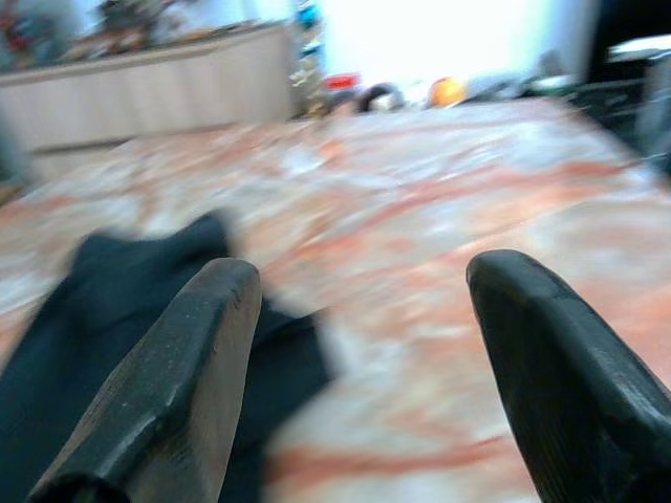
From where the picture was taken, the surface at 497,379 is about 9 cm away.
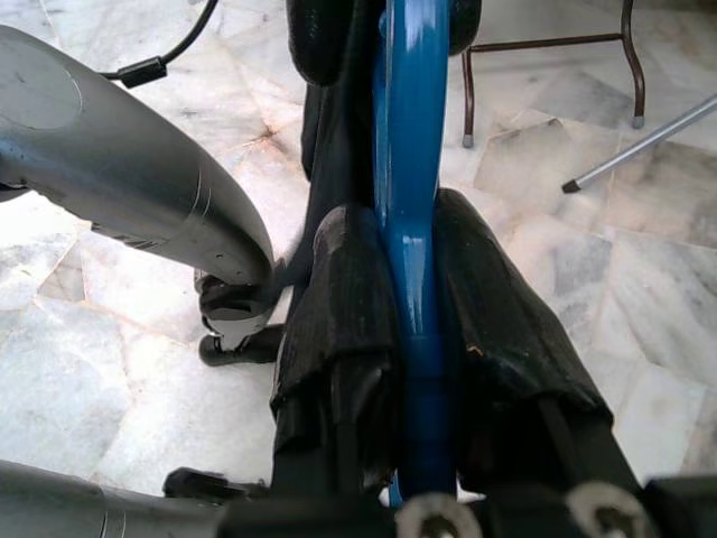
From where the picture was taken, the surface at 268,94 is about 117 cm away.
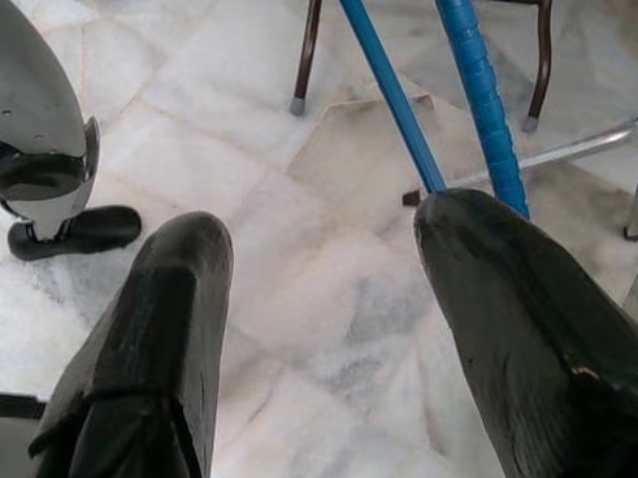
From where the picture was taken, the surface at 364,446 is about 78 cm away.
